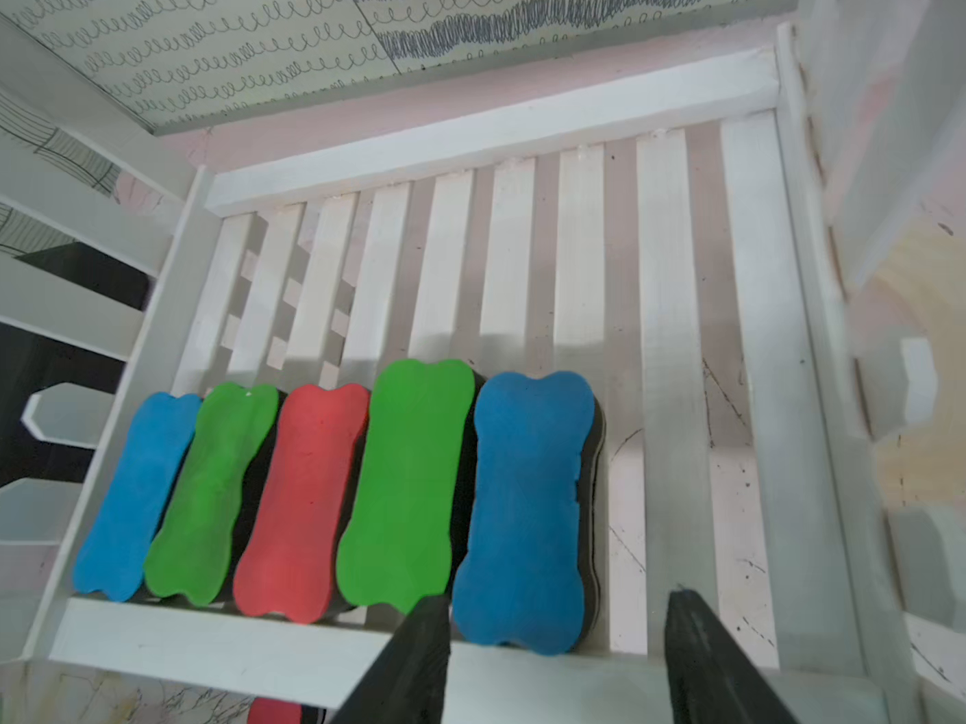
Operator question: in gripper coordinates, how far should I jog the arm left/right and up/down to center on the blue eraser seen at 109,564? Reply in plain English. To line the gripper up with the blue eraser seen at 109,564 in its own frame, it should move 162 mm to the left and 50 mm down.
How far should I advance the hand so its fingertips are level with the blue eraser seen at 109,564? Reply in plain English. Approximately 53 mm.
